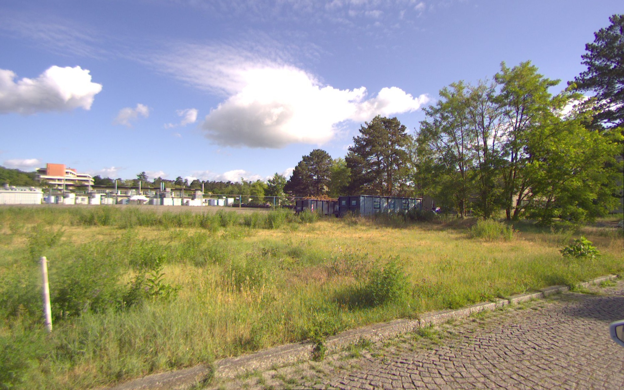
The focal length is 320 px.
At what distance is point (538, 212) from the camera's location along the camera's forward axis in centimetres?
1859

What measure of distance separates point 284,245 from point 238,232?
2.85 metres

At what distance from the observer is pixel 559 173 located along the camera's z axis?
19094mm

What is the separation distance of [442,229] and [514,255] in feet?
27.1

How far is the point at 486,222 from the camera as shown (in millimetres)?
14021

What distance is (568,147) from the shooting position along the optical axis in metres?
16.9

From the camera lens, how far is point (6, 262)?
20.9ft

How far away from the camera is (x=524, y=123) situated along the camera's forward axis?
18.5 m

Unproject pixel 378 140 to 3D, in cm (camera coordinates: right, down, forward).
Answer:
(1249, -1060, 6205)

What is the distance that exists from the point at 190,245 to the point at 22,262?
3.12m

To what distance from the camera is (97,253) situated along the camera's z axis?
5.95 metres

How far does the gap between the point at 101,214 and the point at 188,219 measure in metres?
3.87

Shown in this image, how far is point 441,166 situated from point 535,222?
6027 mm

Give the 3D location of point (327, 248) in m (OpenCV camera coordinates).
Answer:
(0.41, 1.51, 9.85)

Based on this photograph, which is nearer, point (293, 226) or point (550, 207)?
point (293, 226)

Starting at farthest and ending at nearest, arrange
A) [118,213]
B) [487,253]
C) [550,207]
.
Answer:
[550,207], [118,213], [487,253]

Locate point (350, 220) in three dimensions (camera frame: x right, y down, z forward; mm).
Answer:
(2064, 1295, 18516)

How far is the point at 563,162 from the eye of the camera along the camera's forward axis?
1981 centimetres

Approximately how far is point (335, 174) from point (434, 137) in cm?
5277

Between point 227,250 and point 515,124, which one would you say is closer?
point 227,250

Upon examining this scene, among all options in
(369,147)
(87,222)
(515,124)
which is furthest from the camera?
(369,147)

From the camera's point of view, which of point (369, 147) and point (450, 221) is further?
point (369, 147)

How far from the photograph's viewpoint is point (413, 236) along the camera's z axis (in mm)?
13497
